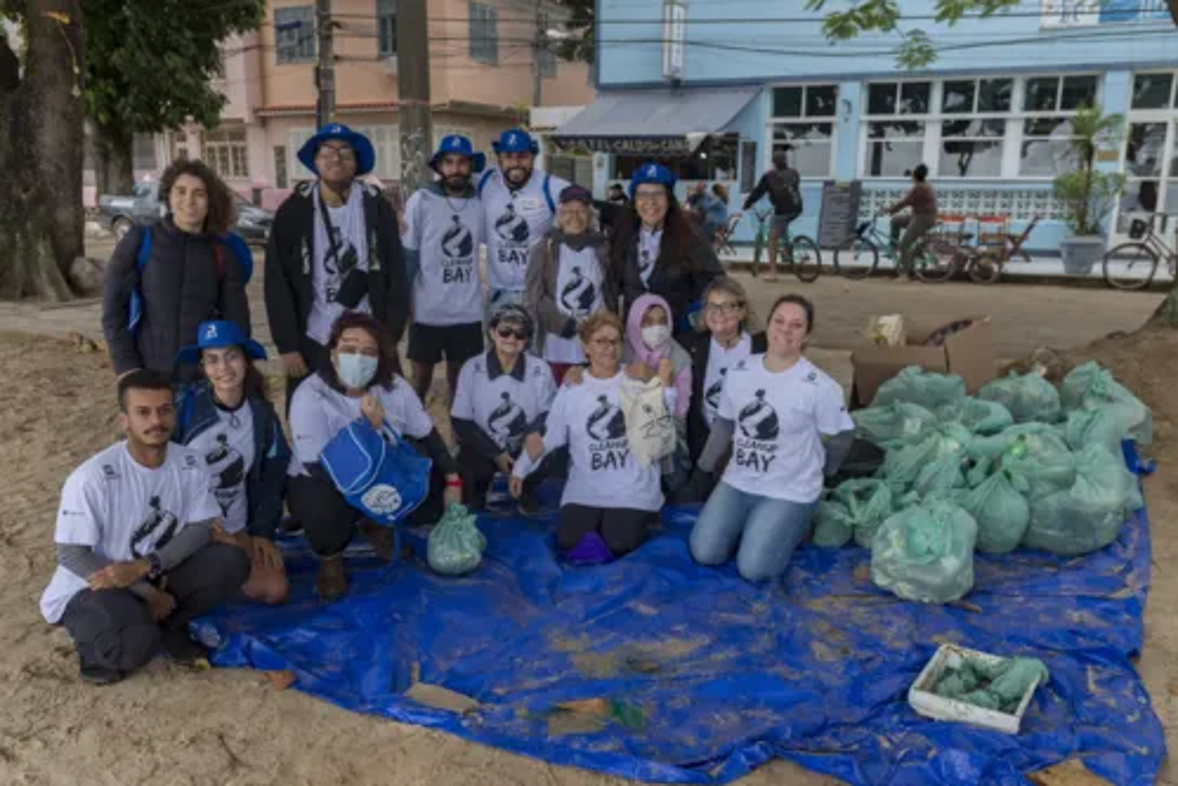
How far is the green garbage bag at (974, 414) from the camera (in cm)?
458.4
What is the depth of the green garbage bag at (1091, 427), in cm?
444.5
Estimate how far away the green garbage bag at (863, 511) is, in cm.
396.5
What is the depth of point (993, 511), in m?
3.852
